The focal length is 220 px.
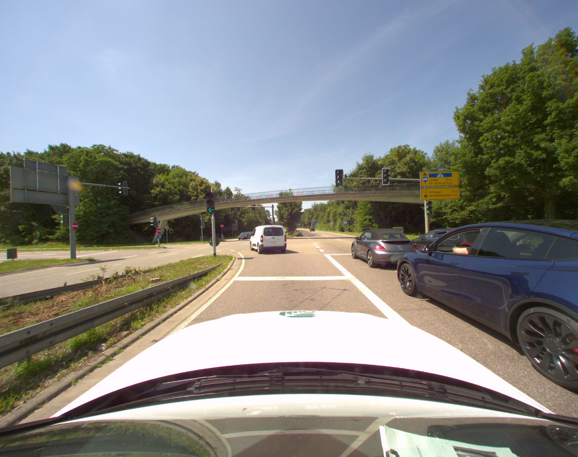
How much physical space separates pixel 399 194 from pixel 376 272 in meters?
25.1

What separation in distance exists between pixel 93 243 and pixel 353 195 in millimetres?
44653

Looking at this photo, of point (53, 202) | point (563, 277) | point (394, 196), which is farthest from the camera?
point (394, 196)

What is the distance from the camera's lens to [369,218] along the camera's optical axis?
41930 mm

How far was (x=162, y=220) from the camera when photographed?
140ft

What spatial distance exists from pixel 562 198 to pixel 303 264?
25.2 m

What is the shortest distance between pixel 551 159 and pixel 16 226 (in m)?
72.3

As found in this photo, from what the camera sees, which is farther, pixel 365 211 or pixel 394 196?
pixel 365 211

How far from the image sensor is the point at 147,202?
46578 millimetres

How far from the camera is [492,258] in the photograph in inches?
114

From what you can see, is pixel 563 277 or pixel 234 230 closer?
pixel 563 277

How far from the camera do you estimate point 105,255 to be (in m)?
20.8

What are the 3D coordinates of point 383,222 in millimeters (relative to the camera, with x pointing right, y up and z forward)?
(15694, 1054, 36393)

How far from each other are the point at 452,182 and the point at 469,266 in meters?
18.3

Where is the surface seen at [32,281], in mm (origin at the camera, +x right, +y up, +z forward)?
(-9783, -1996, 8823)

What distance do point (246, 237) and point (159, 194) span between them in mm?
21063

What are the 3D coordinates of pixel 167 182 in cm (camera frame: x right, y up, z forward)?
(-2913, 1094, 5429)

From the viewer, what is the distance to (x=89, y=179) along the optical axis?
1574 inches

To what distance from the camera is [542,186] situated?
16.9 meters

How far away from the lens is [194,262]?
997cm

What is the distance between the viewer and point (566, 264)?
7.03ft

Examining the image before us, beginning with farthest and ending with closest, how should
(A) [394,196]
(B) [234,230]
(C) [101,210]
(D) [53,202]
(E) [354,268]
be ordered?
1. (B) [234,230]
2. (C) [101,210]
3. (A) [394,196]
4. (D) [53,202]
5. (E) [354,268]

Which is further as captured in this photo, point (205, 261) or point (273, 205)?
point (273, 205)
